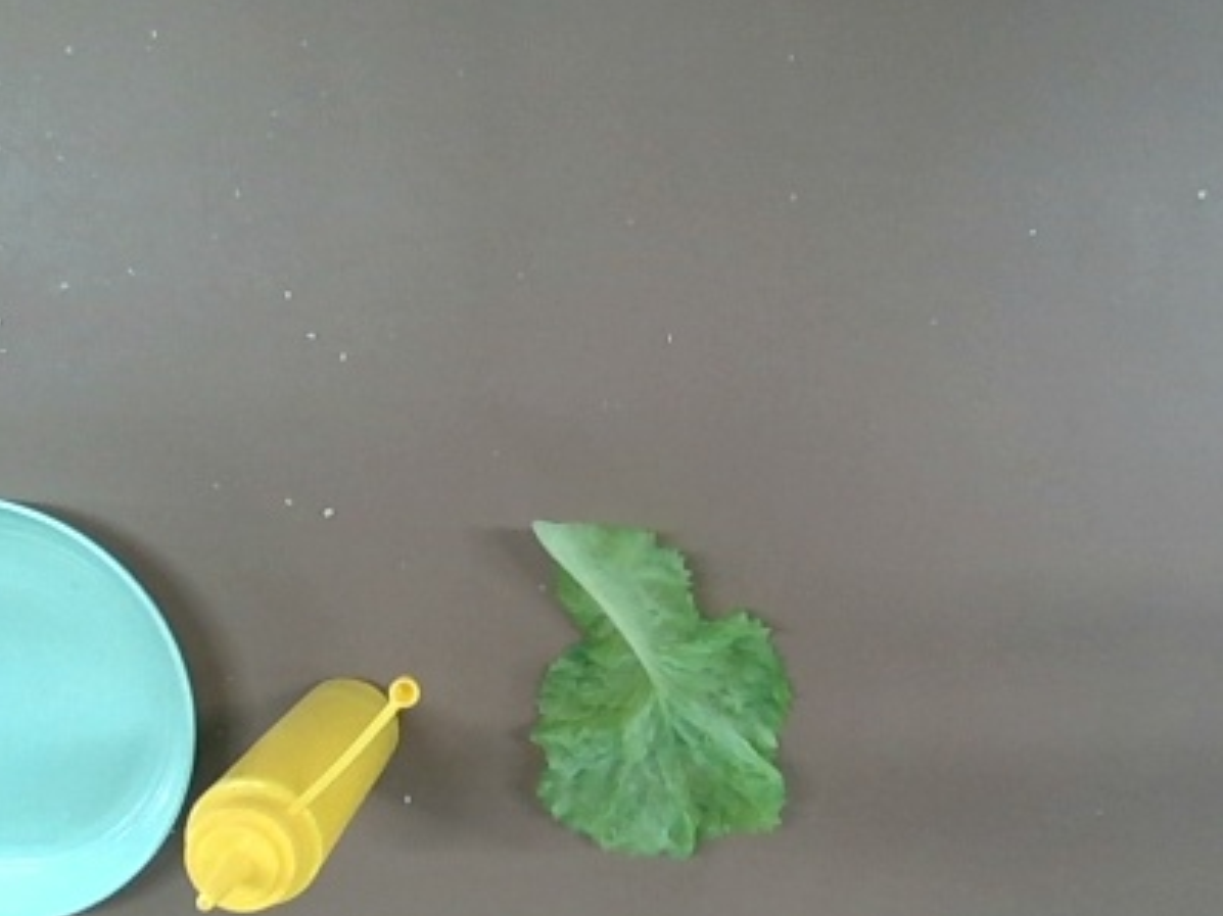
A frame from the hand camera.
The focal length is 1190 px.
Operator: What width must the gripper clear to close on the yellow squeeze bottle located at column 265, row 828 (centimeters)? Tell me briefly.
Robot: Probably around 4.6 cm.
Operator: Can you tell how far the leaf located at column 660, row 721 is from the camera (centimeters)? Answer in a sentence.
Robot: The depth is 52.5 cm.
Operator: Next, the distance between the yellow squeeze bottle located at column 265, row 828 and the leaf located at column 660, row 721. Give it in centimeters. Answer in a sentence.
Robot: It comes to 19.1 cm.
